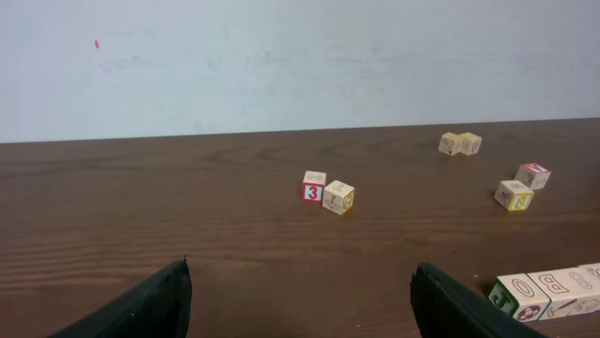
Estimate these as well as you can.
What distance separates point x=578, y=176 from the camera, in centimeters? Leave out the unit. 51.1
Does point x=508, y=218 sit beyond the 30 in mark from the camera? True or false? False.
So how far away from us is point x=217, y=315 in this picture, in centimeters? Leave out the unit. 26.8
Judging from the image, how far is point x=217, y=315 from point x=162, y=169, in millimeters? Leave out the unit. 290
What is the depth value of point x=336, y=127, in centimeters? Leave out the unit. 64.3
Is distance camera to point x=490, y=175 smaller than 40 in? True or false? True.
